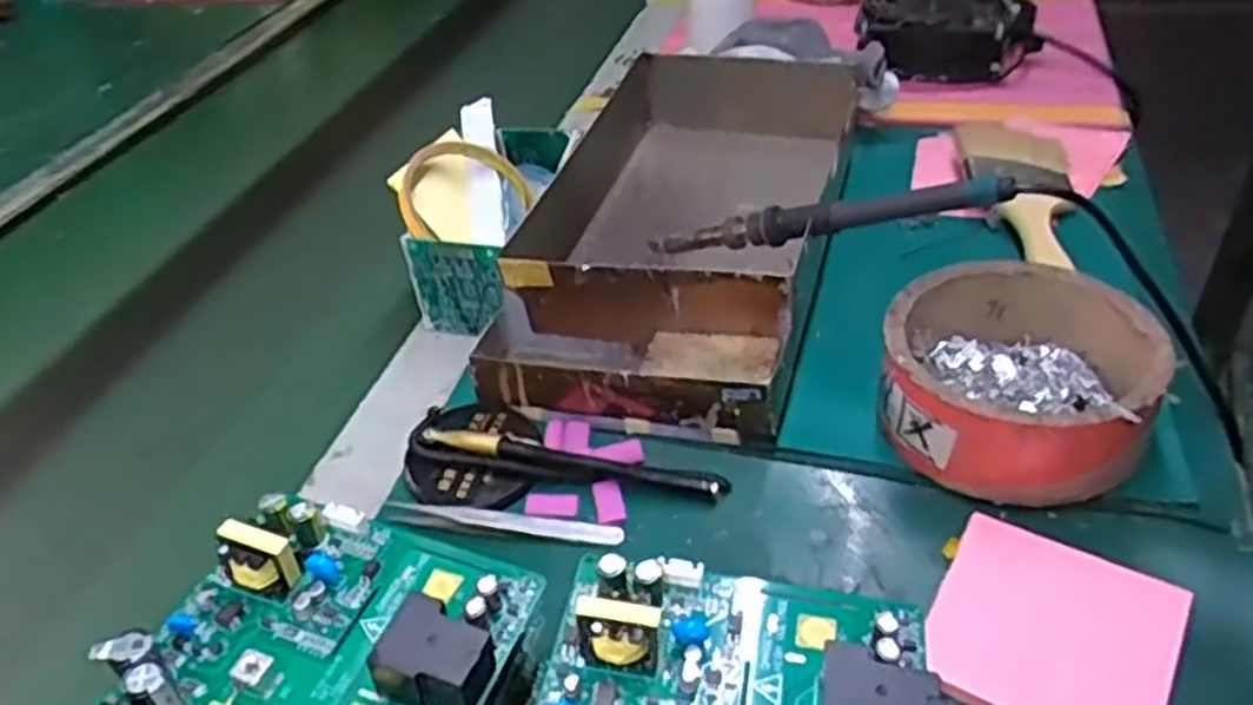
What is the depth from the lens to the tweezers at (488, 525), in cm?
42.8
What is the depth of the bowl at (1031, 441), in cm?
43.8
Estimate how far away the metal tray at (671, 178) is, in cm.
57.2
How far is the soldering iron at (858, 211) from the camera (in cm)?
49.1
